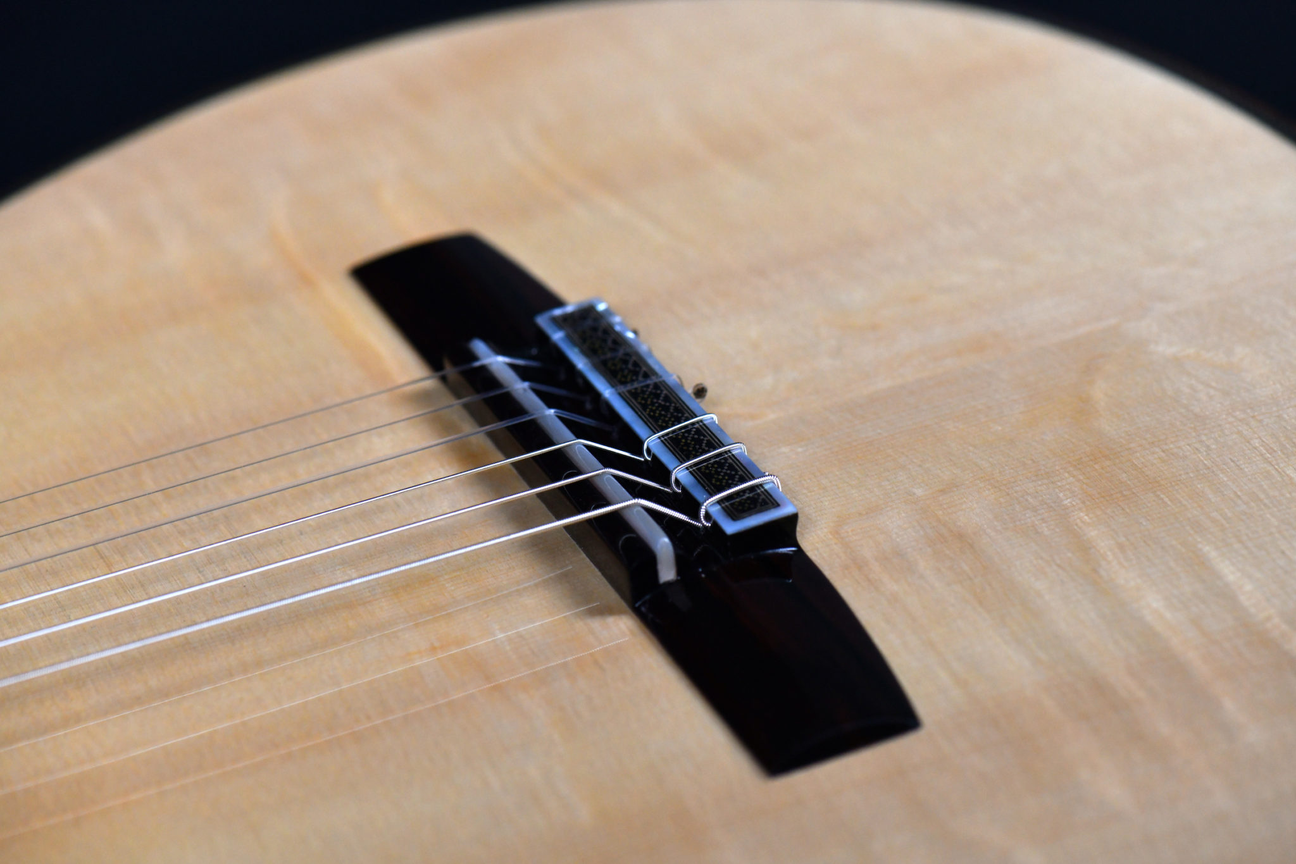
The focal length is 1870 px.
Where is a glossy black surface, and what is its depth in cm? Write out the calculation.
Pixel: (719, 582)
Opposite edges: (397, 252), (863, 745)
Span in pixels = √((863 − 397)² + (745 − 252)²) = 678 px
Real span ≈ 14.0 cm
Distance = focal length × real span ÷ span in pixels = 1870 × 14.0 ÷ 678 = 38.6 cm
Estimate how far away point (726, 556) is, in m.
0.394
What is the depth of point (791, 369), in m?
0.448
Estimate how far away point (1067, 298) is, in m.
0.461
